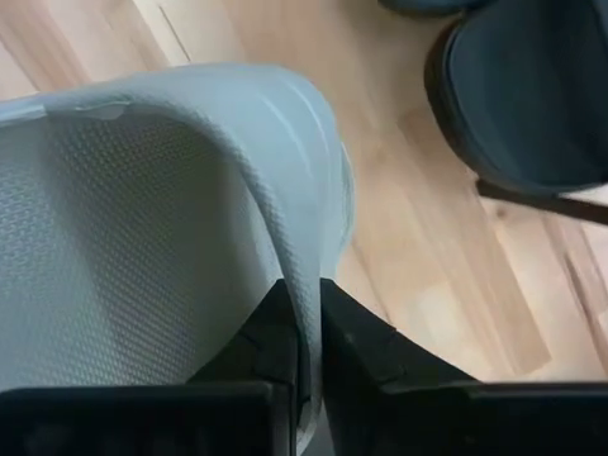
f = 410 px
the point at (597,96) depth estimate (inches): 7.6
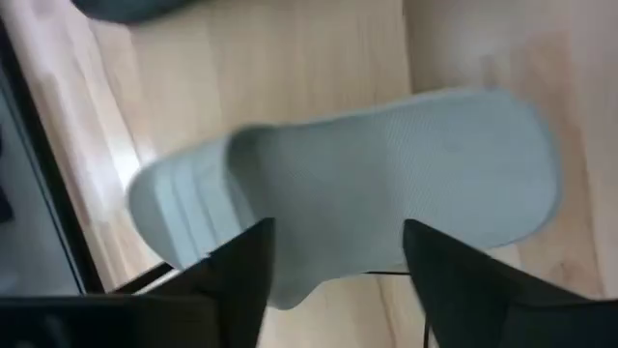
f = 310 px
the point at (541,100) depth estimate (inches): 7.5
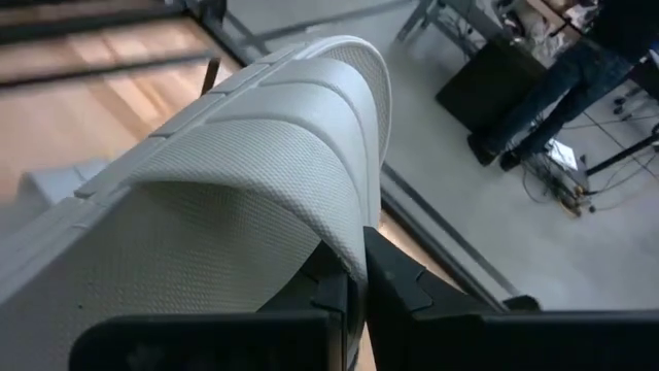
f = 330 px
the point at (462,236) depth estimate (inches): 86.0
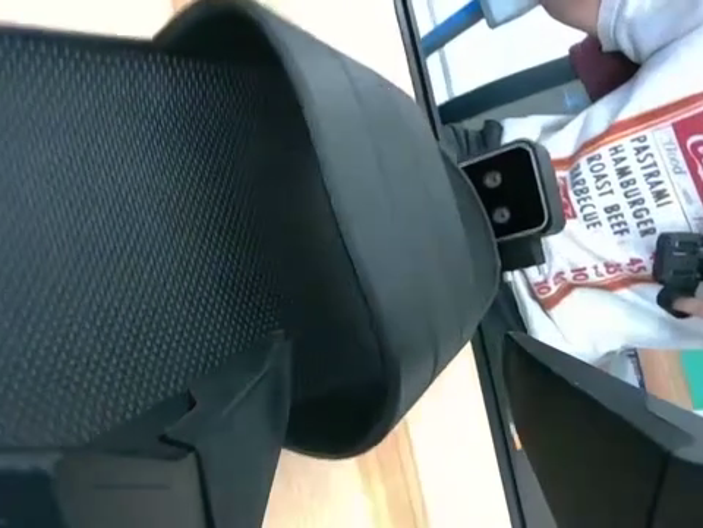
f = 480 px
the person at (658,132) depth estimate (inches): 21.0
